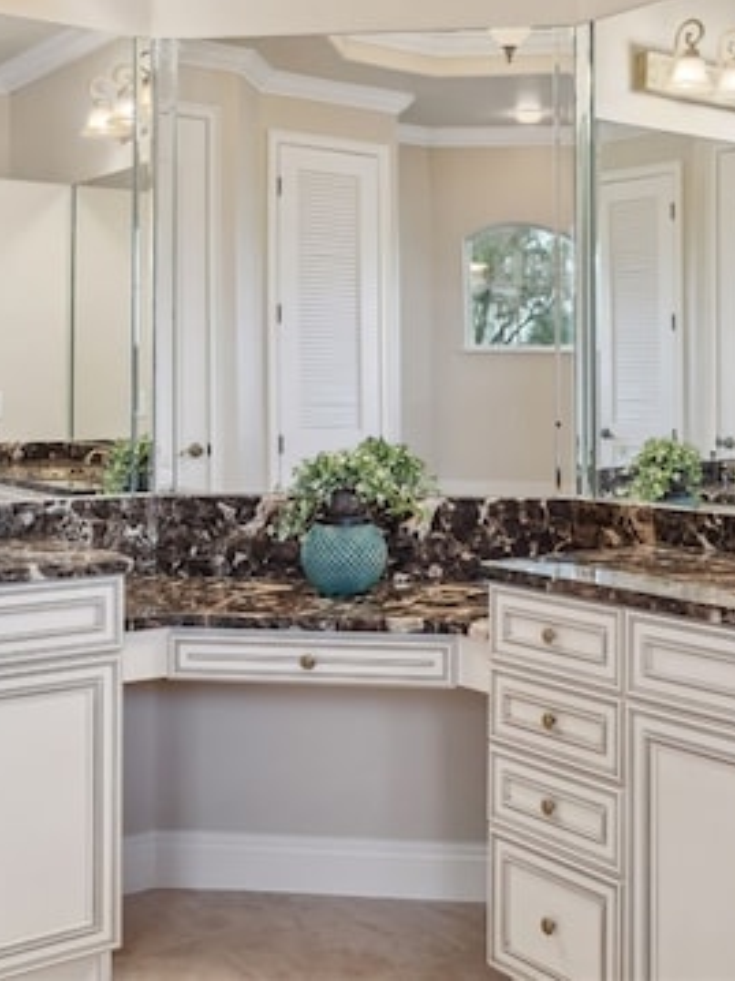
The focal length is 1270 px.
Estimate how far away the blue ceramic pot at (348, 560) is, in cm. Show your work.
Endpoints: (300, 559), (387, 559)
True size ≈ 20.9 cm
Size in the image = 387 - 300 = 87 px
Depth = focal length · true size / size in the image = 1270 · 20.9 / 87 = 305.1 cm
